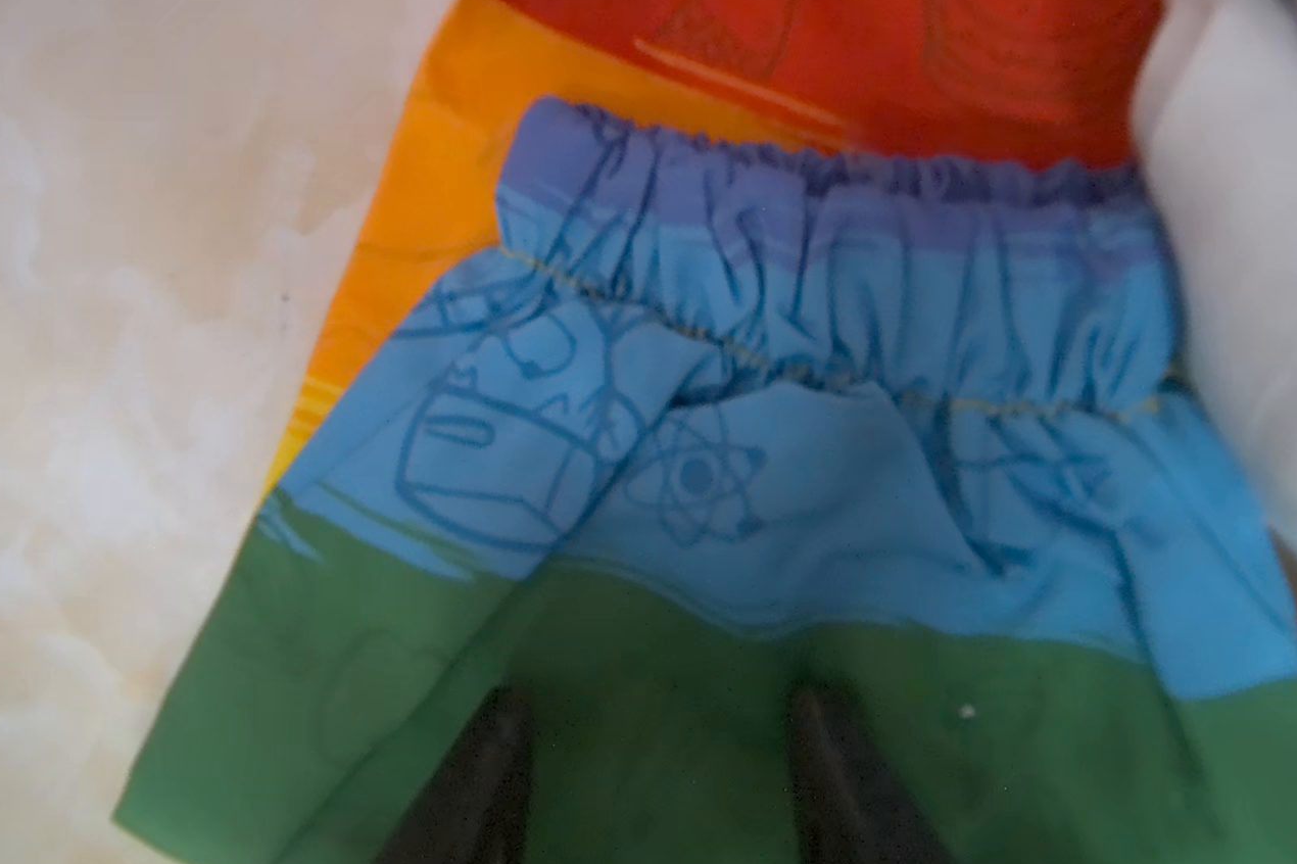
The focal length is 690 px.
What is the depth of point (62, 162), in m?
0.096
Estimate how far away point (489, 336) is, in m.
0.084
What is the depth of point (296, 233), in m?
0.097
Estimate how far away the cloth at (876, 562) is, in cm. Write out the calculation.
True size ~ 11.9 cm
Opposite edges: (275, 490), (1292, 612)
Size in pixels = sqrt((1292 - 275)**2 + (612 - 490)**2) = 1024 px
Distance = focal length * true size / size in pixels = 690 * 11.9 / 1024 = 8.0 cm
